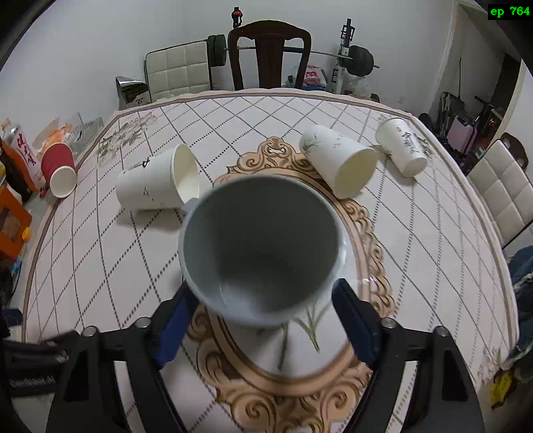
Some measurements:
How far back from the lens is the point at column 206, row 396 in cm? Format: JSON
{"result_cm": 12.4}
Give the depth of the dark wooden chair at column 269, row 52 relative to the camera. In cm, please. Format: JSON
{"result_cm": 74.8}
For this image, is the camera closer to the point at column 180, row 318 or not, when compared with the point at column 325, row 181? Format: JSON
{"result": true}
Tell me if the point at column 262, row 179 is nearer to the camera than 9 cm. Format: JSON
{"result": false}
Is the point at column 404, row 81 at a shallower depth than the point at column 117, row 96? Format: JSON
{"result": false}
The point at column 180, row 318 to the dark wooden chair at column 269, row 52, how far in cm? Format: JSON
{"result_cm": 111.8}
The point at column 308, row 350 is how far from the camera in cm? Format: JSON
{"result_cm": 15.1}
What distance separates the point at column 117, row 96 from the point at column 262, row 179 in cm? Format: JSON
{"result_cm": 107.2}
